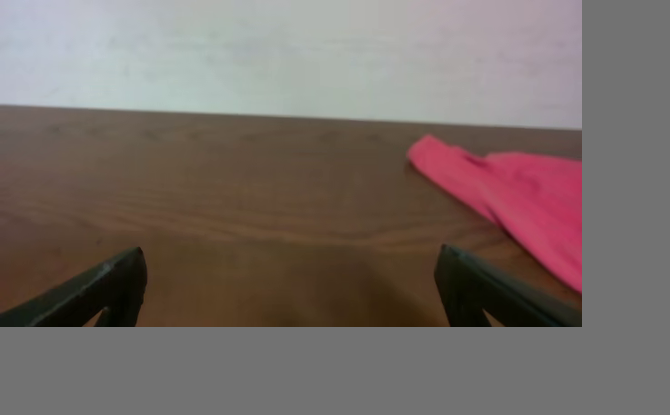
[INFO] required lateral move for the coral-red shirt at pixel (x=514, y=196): right
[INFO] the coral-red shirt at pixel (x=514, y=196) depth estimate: 36.3 centimeters
